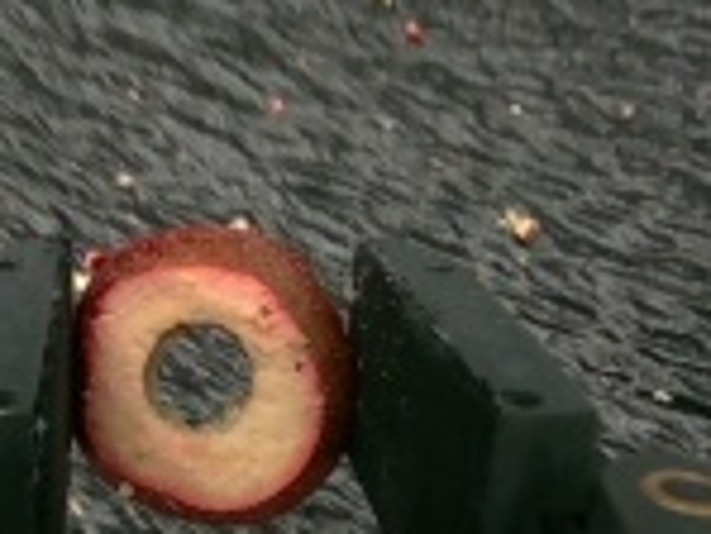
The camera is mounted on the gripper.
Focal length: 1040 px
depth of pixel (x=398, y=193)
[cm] Roughly 18.6 cm
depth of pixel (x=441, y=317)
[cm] Roughly 8.6 cm
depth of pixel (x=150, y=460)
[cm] Roughly 8.5 cm
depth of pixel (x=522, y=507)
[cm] Roughly 7.5 cm
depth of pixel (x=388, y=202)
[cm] Roughly 18.6 cm
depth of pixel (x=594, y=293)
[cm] Roughly 17.4 cm
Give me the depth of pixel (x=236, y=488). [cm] Roughly 8.5 cm
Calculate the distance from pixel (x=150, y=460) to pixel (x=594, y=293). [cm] Roughly 10.5 cm
